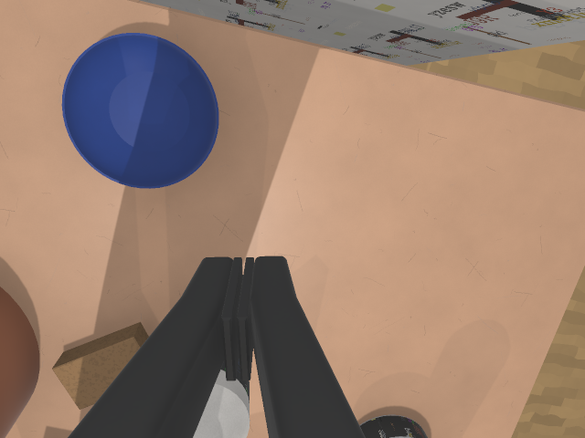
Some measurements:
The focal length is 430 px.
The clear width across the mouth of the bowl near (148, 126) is 9.5 cm.
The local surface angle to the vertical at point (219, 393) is 33°.
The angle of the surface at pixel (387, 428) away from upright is 0°.
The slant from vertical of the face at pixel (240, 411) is 33°.
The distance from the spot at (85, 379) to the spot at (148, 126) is 20.1 cm.
